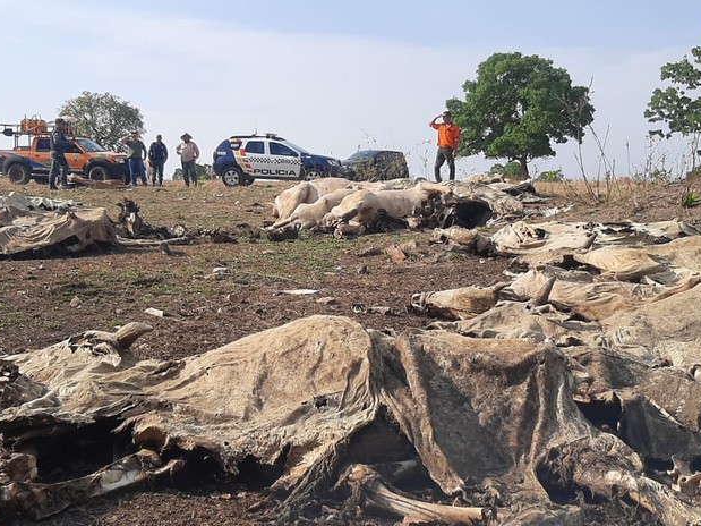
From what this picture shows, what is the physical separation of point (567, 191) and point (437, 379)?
13634 mm

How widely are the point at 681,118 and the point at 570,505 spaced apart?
36028 millimetres

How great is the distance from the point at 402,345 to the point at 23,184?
22.1 metres

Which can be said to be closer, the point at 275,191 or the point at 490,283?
the point at 490,283

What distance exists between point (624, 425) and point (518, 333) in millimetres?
1428

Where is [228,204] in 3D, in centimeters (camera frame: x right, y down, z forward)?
(-222, -106, 1702)

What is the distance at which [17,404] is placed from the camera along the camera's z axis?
392cm

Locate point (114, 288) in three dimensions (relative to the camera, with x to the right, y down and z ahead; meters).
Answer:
(-1.90, 0.21, 7.59)

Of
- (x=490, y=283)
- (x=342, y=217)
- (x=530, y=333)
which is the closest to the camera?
(x=530, y=333)

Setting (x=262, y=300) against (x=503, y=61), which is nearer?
(x=262, y=300)

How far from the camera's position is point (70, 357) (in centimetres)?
428

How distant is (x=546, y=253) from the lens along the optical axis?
8.45m

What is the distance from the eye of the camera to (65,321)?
6.24 meters

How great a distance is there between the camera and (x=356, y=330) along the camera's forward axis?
3.63 metres

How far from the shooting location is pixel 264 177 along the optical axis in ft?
76.1

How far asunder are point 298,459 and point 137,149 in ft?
65.2

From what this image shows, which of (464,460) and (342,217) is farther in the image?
(342,217)

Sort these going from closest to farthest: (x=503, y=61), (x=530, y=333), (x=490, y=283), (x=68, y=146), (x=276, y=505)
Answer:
1. (x=276, y=505)
2. (x=530, y=333)
3. (x=490, y=283)
4. (x=68, y=146)
5. (x=503, y=61)

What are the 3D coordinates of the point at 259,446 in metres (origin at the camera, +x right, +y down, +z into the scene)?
(-0.32, 0.65, 3.33)

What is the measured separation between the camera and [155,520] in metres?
3.06

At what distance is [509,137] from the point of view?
3710cm

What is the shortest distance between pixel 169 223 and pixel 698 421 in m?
10.7

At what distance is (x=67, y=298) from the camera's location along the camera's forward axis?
712cm
